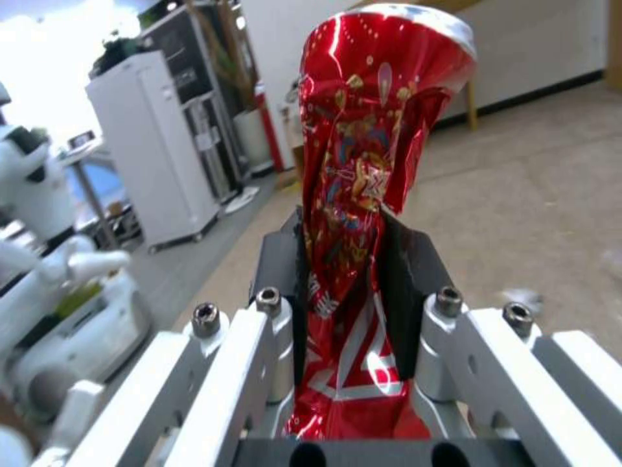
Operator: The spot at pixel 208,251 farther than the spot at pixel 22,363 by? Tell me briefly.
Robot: Close to 0.87 meters.
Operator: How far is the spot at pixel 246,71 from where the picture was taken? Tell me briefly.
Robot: Somewhere near 3.10 meters.
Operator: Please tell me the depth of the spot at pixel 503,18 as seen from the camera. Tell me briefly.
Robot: It's 2.03 meters away.
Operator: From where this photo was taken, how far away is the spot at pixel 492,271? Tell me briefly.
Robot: 1.08 meters.
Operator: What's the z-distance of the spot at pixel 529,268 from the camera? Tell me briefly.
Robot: It's roughly 1.02 meters from the lens.
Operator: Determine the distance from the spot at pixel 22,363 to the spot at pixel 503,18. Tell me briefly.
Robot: ~2.93 meters
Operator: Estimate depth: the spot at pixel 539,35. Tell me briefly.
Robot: About 2.00 meters.
